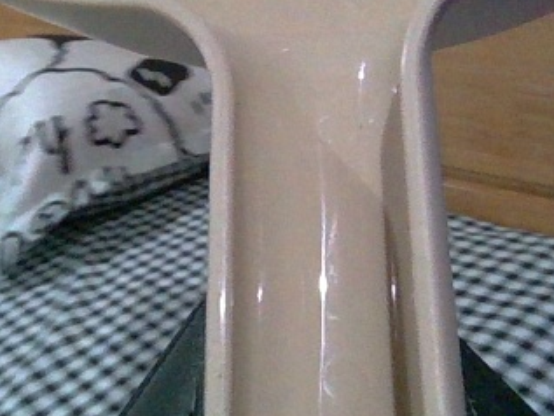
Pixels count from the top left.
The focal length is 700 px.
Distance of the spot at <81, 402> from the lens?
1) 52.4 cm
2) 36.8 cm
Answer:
1)
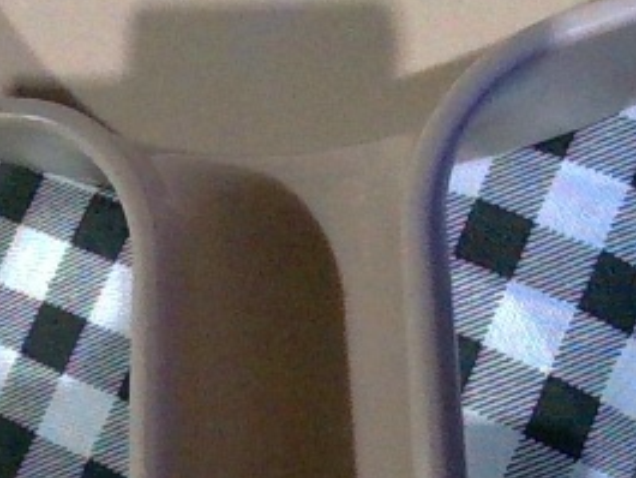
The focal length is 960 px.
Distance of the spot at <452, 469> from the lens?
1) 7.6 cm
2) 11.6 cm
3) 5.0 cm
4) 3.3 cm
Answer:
1)
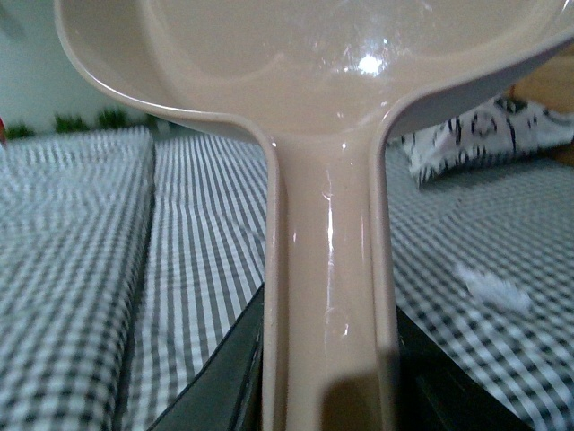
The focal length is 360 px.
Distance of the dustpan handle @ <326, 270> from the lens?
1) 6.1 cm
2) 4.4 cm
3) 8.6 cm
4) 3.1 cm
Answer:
3)
